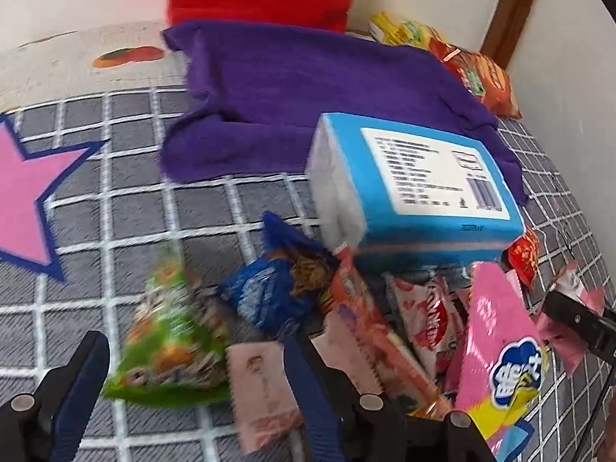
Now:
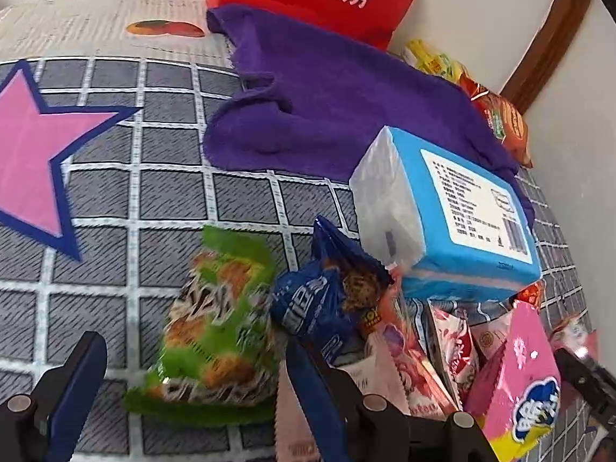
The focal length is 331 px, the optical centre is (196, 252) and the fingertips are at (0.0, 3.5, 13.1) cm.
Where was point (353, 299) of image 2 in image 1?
[302, 284]
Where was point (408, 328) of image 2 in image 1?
[367, 304]
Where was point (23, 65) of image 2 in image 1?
[4, 118]
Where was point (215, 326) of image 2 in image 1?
[161, 321]
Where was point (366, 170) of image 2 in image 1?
[315, 159]
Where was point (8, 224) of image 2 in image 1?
[7, 260]
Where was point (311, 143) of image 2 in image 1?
[259, 143]
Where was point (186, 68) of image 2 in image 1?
[146, 94]
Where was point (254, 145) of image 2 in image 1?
[205, 157]
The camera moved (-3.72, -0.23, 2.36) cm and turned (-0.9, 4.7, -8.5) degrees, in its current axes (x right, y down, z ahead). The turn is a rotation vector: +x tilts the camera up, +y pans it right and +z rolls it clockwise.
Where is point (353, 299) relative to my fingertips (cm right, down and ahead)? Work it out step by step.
Same point in image 1: (302, 284)
Lens distortion: too large to triangulate
Estimated depth ≈ 14.8 cm
Right of the camera ≈ 7.7 cm
Down from the camera ≈ 2.3 cm
From the fingertips = (right, down, depth) − fingertips = (7.7, 2.3, 14.8) − (0.0, 3.5, 13.1) = (7.7, -1.2, 1.7) cm
Is that point where the fingertips would close? no
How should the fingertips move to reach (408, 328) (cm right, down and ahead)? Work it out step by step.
Same point in image 1: (367, 304)
Lens distortion: too large to triangulate
Estimated depth ≈ 14.2 cm
Right of the camera ≈ 11.0 cm
Down from the camera ≈ 3.9 cm
From the fingertips = (right, down, depth) − fingertips = (11.0, 3.9, 14.2) − (0.0, 3.5, 13.1) = (11.0, 0.4, 1.1) cm
Is that point where the fingertips would close? no
